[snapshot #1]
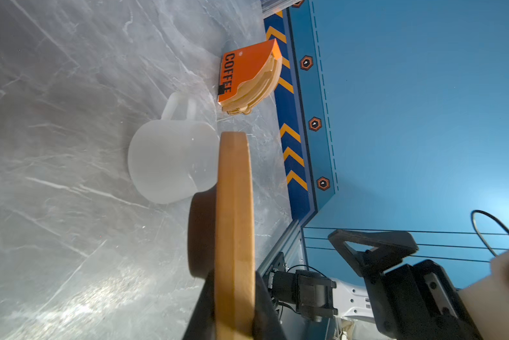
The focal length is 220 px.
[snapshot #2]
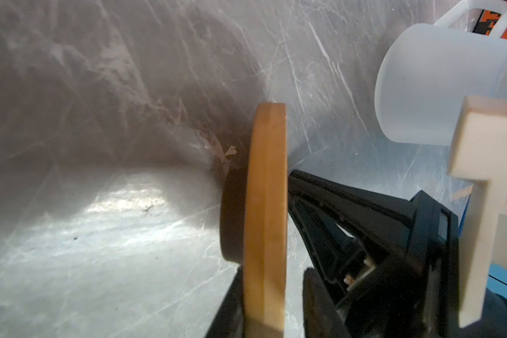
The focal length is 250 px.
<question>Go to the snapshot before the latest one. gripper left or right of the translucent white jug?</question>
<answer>Right.</answer>
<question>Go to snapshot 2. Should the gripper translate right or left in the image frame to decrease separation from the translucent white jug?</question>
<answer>Right.</answer>
